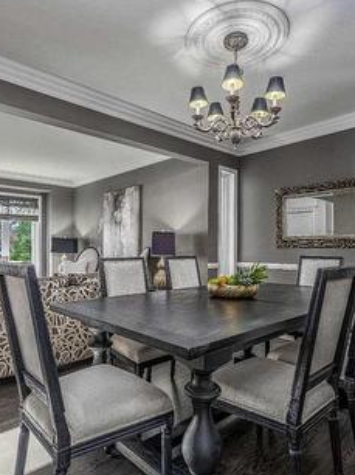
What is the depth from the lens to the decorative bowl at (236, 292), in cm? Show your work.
Opposite edges: (208, 291), (258, 291)
Real size across the line of sight ~ 30.0 cm
Size in pixels = 258 - 208 = 50 px
Focal length ~ 350 px
Depth = focal length * real size / size in pixels = 350 * 30.0 / 50 = 210.0 cm
